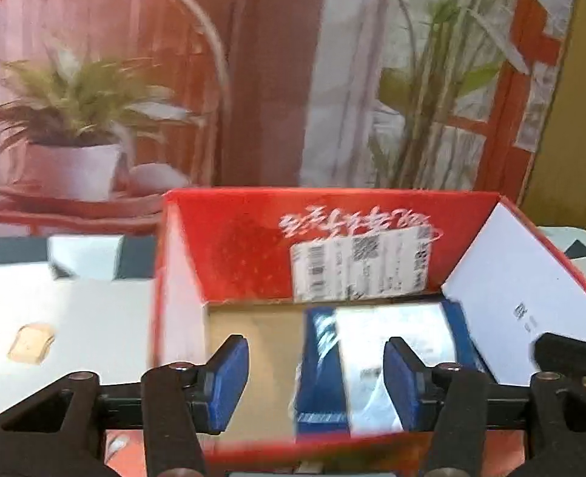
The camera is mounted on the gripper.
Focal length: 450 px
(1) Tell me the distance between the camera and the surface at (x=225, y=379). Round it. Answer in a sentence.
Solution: Along the camera's viewing axis, the surface at (x=225, y=379) is 11cm out.
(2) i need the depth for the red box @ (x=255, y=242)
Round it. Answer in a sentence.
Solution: The estimated depth of the red box @ (x=255, y=242) from the camera is 38cm.
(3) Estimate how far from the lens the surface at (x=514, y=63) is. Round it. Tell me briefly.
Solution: From the lens, the surface at (x=514, y=63) is about 59cm away.
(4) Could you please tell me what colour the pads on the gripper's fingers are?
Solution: Blue
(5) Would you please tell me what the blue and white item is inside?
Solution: An open red and white box
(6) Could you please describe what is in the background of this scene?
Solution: There are potted plants in front of reddish curtains and a window-like frame.
